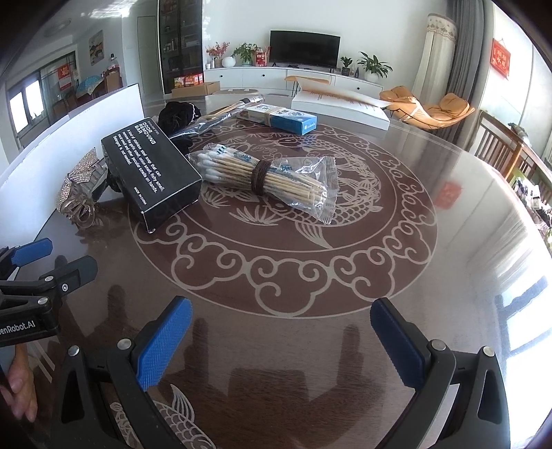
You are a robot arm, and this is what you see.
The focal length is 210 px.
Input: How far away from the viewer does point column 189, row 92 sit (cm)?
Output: 221.9 centimetres.
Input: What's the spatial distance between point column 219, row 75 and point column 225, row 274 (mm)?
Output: 3222 millimetres.
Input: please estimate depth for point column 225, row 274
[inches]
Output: 5.5 inches.
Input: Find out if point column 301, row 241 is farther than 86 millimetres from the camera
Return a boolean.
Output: True
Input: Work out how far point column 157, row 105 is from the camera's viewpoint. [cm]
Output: 46.8 centimetres.
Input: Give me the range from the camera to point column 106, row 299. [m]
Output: 0.116 metres.
